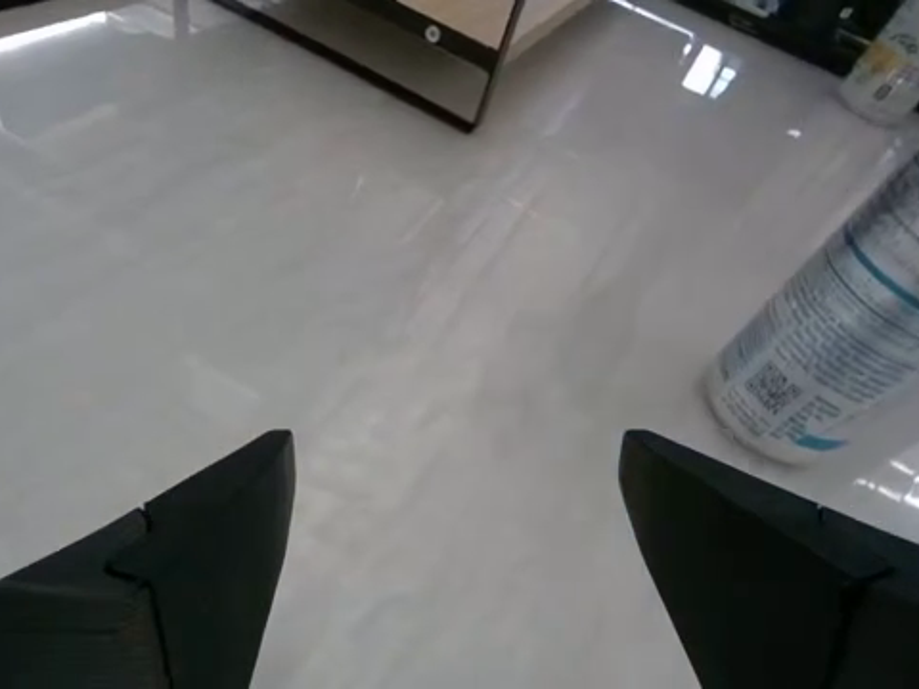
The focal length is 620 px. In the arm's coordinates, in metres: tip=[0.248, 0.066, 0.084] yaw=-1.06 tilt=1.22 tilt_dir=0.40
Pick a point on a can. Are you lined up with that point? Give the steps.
Can: at (891, 305)
Going straight down, the gripper lands at: (367, 633)
Offset right in the image ≈ 0.127 m
Offset up in the image ≈ 0.069 m
Image right, in the arm's axes = (cos(yaw), sin(yaw)) = (cos(-1.06), sin(-1.06)) = (0.489, -0.872)
Image up, in the arm's axes = (-sin(yaw), cos(yaw)) = (0.872, 0.489)
Move = offset right × image right + offset up × image up = 0.127 × (0.489, -0.872) + 0.069 × (0.872, 0.489) = (0.122, -0.077) m
New position = tip + move = (0.248, 0.066) + (0.122, -0.077) = (0.370, -0.011) m
Distance to move = √(0.122² + (-0.077)²) = 0.144 m
Lined up (within 0.02 m)? 0.144 ≥ 0.02, so no
